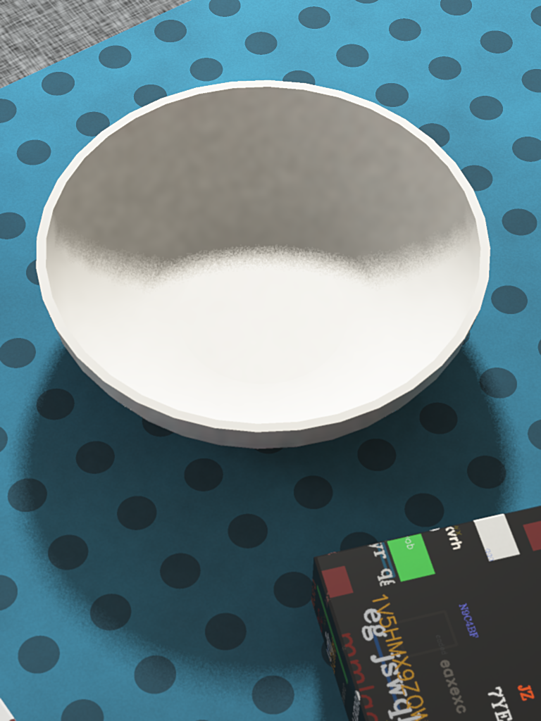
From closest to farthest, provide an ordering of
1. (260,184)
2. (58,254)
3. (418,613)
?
(418,613) < (58,254) < (260,184)

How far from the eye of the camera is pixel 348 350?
588 millimetres

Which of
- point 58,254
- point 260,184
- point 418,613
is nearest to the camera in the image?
point 418,613

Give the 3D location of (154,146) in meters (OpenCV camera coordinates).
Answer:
(-0.040, -0.073, 0.608)

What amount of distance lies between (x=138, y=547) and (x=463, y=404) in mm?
117

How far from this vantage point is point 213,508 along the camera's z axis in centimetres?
55.7

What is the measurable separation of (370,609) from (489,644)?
0.04 m

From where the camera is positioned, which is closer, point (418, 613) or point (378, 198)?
point (418, 613)

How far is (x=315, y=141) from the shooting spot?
0.62 metres

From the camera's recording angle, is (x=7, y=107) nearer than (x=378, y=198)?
No

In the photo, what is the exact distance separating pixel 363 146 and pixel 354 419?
0.402ft

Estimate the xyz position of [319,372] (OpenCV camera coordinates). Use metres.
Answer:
(0.016, 0.004, 0.583)

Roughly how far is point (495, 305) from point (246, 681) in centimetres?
16.3

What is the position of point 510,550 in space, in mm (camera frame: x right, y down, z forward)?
(70, 55, 517)

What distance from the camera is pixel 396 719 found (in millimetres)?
485

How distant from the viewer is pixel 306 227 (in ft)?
2.03

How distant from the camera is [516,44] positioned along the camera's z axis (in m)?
0.68

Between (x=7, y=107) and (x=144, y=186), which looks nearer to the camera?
(x=144, y=186)

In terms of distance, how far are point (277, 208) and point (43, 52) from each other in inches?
49.47

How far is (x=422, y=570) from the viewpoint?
0.51 metres

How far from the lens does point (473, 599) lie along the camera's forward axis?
507mm

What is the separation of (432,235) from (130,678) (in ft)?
0.59

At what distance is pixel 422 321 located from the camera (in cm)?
58.4
